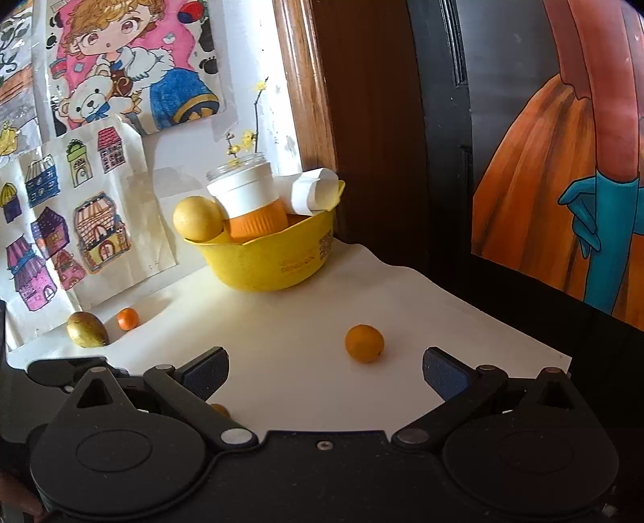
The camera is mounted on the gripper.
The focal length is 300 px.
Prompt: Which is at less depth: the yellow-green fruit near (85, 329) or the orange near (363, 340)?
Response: the orange

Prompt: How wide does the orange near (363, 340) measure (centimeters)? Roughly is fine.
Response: 3 cm

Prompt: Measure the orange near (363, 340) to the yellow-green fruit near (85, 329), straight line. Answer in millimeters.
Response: 360 mm

